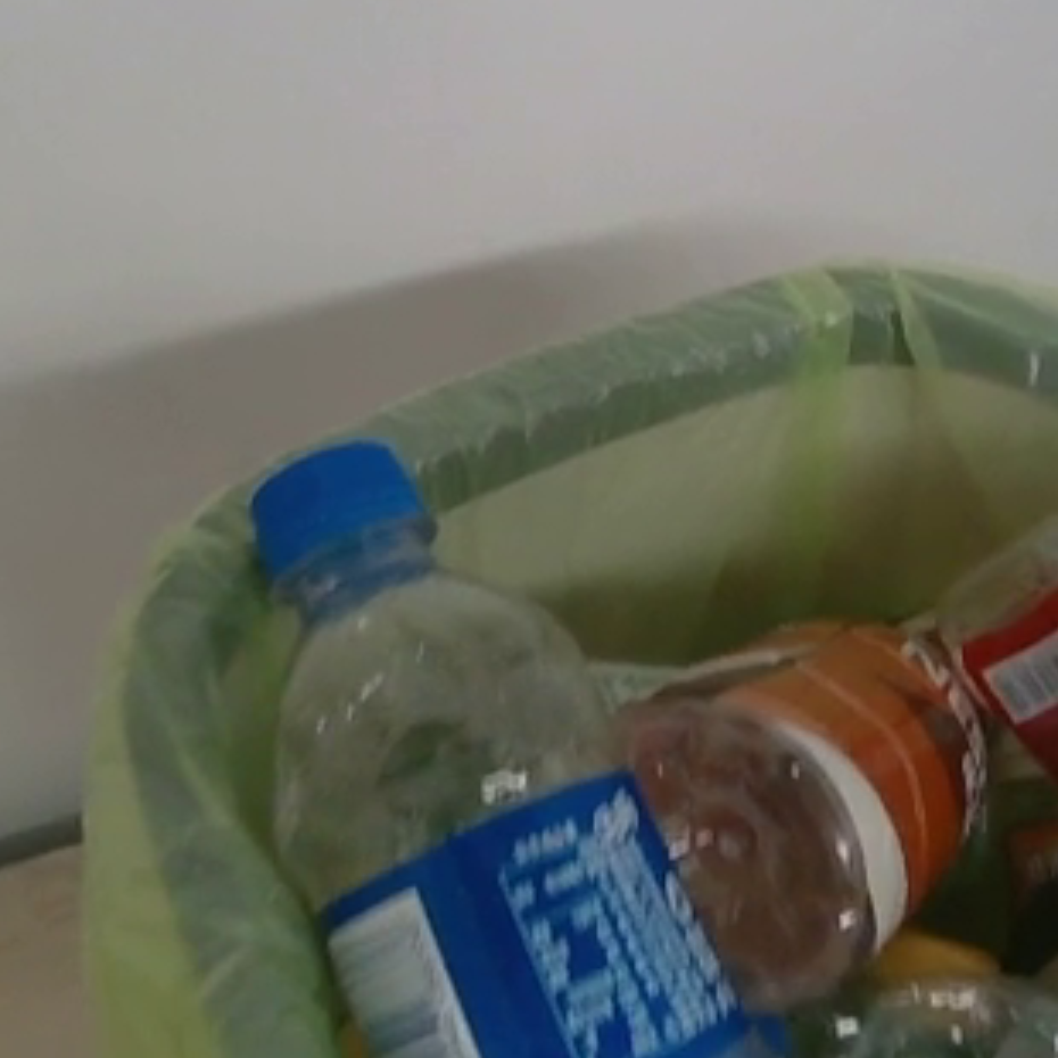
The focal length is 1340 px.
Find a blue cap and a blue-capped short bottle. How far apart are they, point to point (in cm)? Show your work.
Blue cap: pixel (329, 493), depth ≈ 24.2 cm
Blue-capped short bottle: pixel (527, 970), depth ≈ 18.8 cm
Difference in the image plane ≈ 6.9 cm
Depth difference = 24.2 − 18.8 = 5.4 cm
Straight-line distance = √(difference in the image plane² + depth difference²) = √(6.9² + 5.4²) = 8.8 cm
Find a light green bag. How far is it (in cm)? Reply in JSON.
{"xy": [807, 445], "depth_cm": 33.5}
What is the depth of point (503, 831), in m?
0.196
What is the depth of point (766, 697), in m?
0.239
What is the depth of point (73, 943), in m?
0.504
